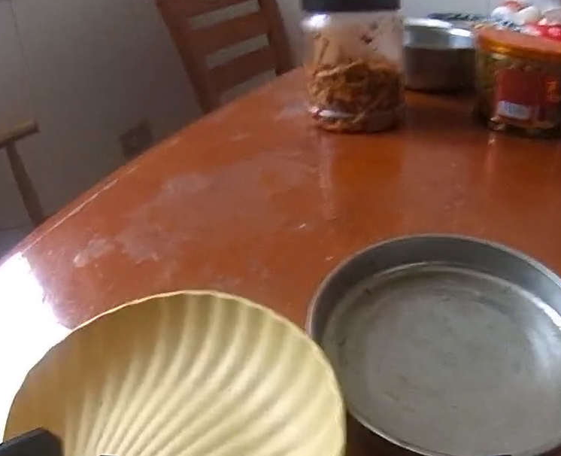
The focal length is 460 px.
Operator: I'm trying to figure out how much farther back pixel [132, 265] is than pixel [413, 384]. Any idea in cm?
Robot: approximately 10.5 cm
Operator: How far does pixel [141, 238] lie from the point of view of this shot in cm?
Robot: approximately 32.3 cm
Operator: Please report the distance between the lens and pixel [221, 183]. [cm]
Robot: approximately 37.7 cm
Operator: I want to know how far pixel [80, 138] is from the camera. [cm]
Robot: approximately 112.7 cm
Operator: What's the z-distance of pixel [209, 266] from the camera in cm?
Robot: approximately 28.4 cm
Operator: what depth is pixel [139, 451] at
[cm]
Robot: approximately 17.3 cm
